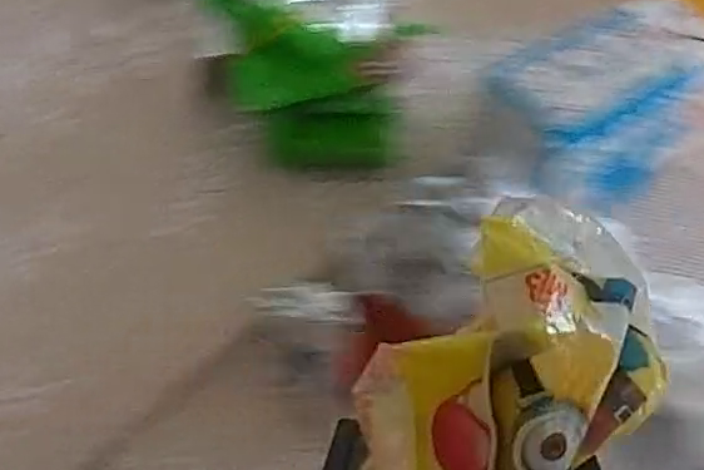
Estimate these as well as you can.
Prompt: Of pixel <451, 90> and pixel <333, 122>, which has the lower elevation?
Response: Of pixel <451, 90> and pixel <333, 122>, pixel <451, 90> is lower.

